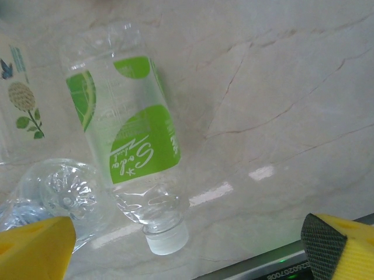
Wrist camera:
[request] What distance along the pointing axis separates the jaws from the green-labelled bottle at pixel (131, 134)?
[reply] 57 millimetres
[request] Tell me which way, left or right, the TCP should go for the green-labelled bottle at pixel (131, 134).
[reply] left
